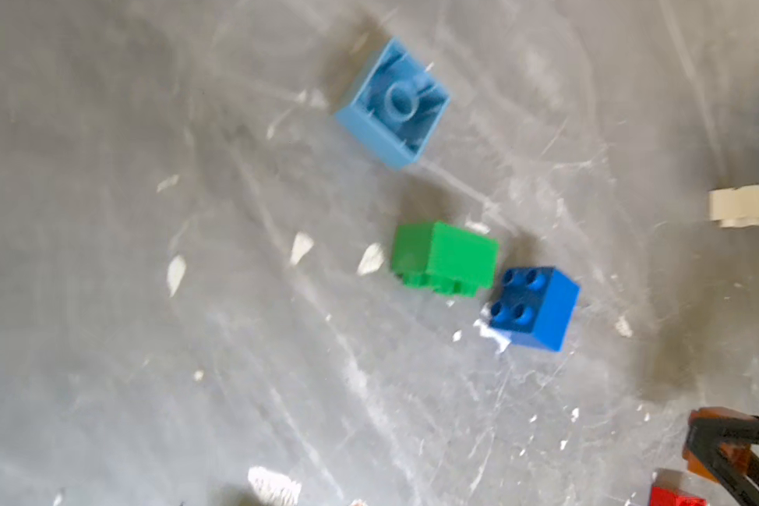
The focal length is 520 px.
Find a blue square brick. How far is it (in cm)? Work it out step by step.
Pixel: (394, 104)
Edges: (363, 144), (426, 72)
Size in pixels = sqrt((426 - 363)^2 + (144 - 72)^2) = 96 px
Real size ≈ 3.6 cm
Distance = focal length * real size / size in pixels = 520 * 3.6 / 96 = 19.5 cm
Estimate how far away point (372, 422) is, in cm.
21.8
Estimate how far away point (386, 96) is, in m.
0.198
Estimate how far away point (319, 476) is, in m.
0.205
